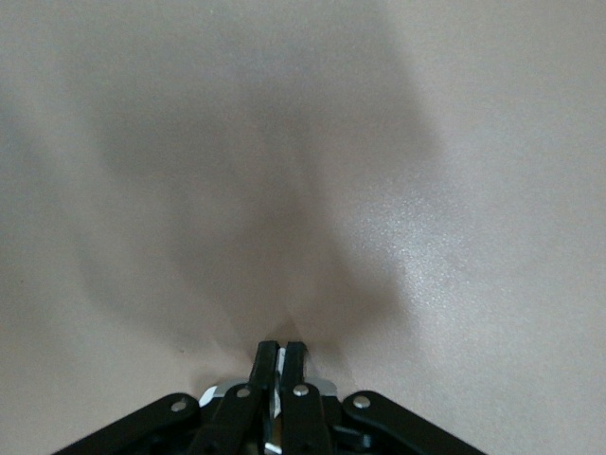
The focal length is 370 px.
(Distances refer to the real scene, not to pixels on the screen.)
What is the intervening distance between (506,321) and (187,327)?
130 mm

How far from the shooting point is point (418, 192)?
137 mm

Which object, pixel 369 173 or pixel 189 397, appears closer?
pixel 189 397

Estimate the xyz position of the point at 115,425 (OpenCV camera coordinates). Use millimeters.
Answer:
(-52, 54, 100)

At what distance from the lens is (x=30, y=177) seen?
0.149 metres

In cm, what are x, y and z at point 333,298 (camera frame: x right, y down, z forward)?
(1.1, 2.8, 14.7)

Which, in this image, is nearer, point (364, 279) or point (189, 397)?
point (189, 397)

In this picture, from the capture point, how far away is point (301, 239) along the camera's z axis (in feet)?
0.473

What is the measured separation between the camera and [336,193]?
0.140 m

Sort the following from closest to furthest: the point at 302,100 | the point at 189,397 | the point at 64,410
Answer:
the point at 189,397 < the point at 302,100 < the point at 64,410

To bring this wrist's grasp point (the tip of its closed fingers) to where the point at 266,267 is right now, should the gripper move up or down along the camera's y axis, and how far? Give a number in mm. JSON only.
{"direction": "up", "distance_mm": 44}

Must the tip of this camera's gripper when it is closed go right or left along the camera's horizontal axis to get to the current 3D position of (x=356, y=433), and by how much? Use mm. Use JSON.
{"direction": "right", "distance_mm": 25}

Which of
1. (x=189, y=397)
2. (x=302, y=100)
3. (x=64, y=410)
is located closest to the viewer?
(x=189, y=397)

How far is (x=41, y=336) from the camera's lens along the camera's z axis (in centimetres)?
16.1

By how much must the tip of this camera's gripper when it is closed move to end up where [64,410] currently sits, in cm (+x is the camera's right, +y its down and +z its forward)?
(-10.0, 2.4, 0.3)

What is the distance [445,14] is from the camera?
4.97 inches

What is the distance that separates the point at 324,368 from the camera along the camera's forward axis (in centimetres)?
15.3

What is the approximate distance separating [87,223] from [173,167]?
4.5 cm

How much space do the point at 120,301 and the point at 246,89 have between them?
0.336ft

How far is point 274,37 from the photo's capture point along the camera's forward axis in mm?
132

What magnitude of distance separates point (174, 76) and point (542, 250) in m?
0.153

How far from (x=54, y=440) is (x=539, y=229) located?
0.230 m

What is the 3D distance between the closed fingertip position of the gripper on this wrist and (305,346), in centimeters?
1.9

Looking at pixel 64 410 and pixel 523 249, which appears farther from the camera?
pixel 64 410

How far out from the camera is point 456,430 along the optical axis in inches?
6.00

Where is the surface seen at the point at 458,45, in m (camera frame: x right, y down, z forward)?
(0.054, -0.064, 0.128)

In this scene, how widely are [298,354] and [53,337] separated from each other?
0.110 metres
